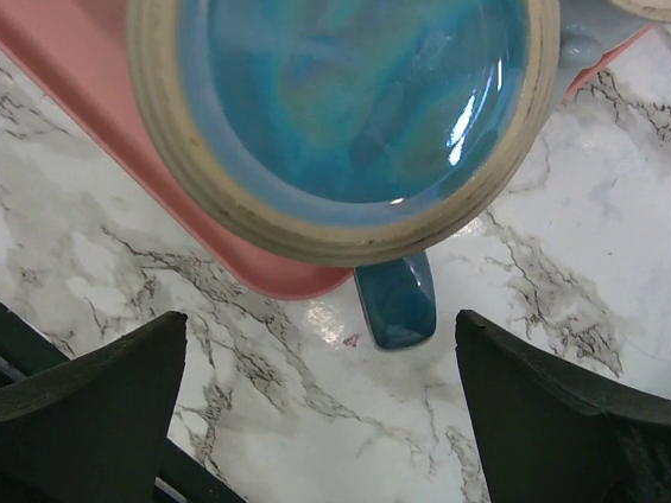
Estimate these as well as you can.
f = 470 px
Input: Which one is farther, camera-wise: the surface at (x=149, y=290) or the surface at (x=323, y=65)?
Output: The surface at (x=149, y=290) lies farther out.
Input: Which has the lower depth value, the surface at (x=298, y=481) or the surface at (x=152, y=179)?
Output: The surface at (x=152, y=179) is nearer the lens.
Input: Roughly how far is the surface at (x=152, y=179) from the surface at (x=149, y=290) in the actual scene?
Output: Best guess: 0.053 meters.
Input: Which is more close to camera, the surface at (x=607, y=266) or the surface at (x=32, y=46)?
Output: The surface at (x=32, y=46) is closer to the camera.
